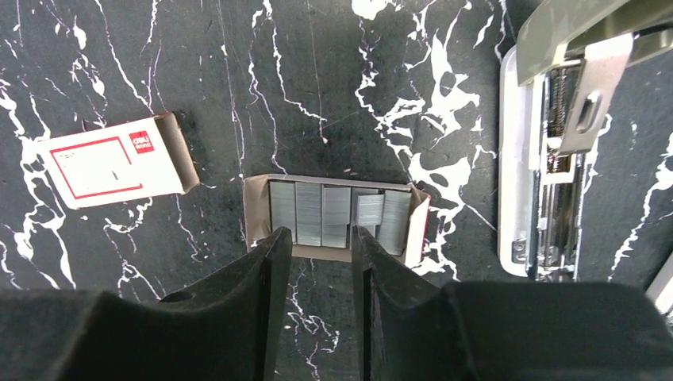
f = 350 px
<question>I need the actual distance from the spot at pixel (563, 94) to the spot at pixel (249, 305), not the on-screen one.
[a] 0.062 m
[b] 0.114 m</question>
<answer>[b]</answer>
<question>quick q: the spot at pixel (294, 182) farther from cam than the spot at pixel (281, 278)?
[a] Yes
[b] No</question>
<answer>[a]</answer>
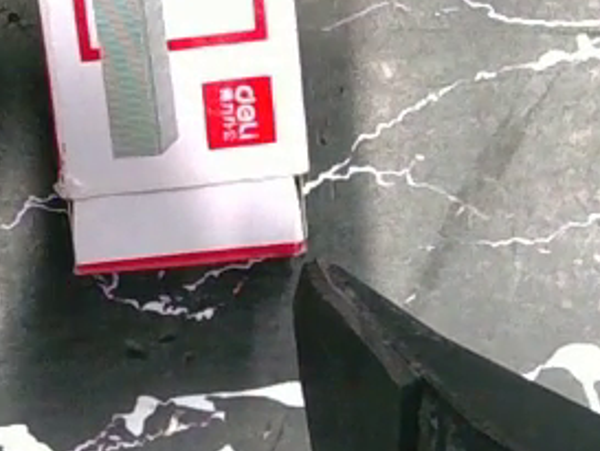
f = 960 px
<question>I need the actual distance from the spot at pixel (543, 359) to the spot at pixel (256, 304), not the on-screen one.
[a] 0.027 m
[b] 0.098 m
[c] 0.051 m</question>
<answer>[c]</answer>
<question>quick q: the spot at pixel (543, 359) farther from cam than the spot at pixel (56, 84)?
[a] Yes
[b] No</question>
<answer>[a]</answer>
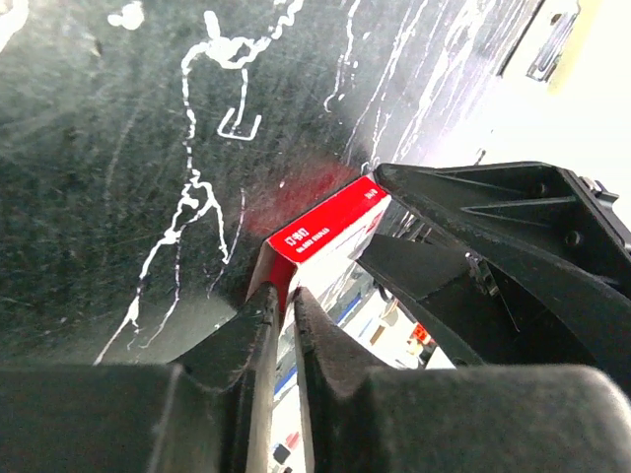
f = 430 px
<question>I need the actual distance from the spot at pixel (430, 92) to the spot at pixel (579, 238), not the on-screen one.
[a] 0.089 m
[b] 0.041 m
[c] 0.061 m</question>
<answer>[a]</answer>
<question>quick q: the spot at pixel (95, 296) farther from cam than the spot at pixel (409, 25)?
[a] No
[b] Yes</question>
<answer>[a]</answer>
